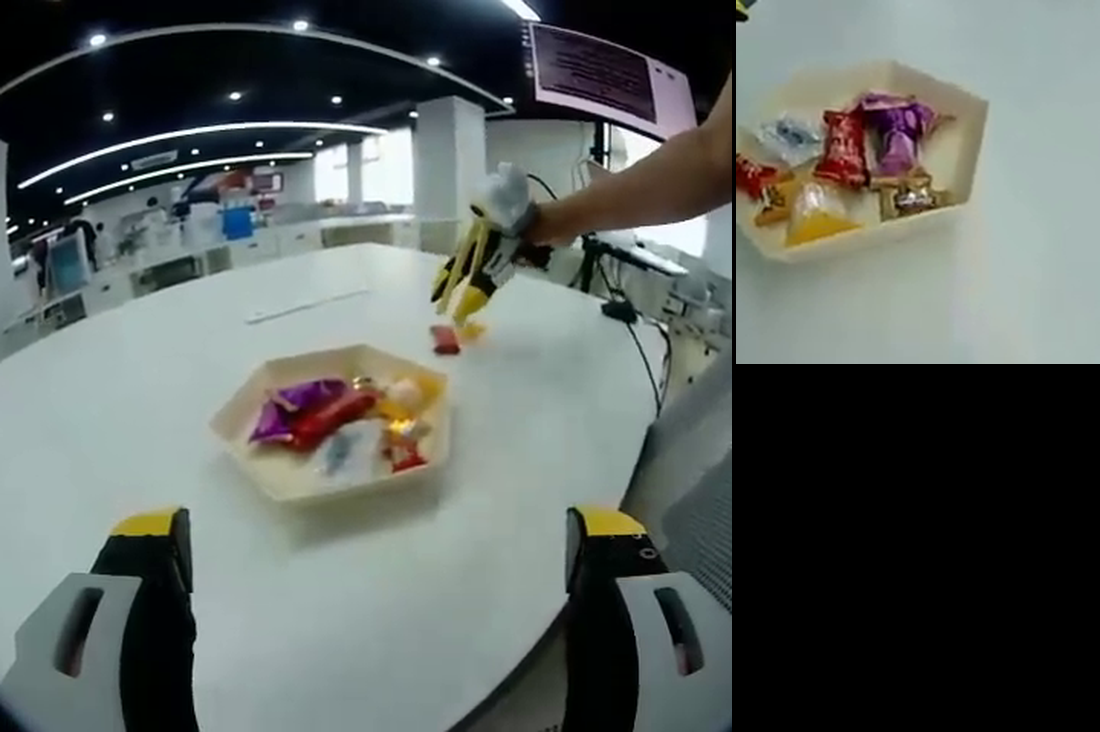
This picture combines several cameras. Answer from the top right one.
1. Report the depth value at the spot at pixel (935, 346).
The distance from the camera to the spot at pixel (935, 346) is 183 millimetres.
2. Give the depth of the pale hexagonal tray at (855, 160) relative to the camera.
The estimated depth of the pale hexagonal tray at (855, 160) from the camera is 254 millimetres.
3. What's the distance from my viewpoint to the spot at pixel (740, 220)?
From the lens, the spot at pixel (740, 220) is about 207 millimetres away.
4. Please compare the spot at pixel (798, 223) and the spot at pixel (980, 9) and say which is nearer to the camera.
When the spot at pixel (798, 223) and the spot at pixel (980, 9) are compared by distance to the camera, the closer is the spot at pixel (798, 223).
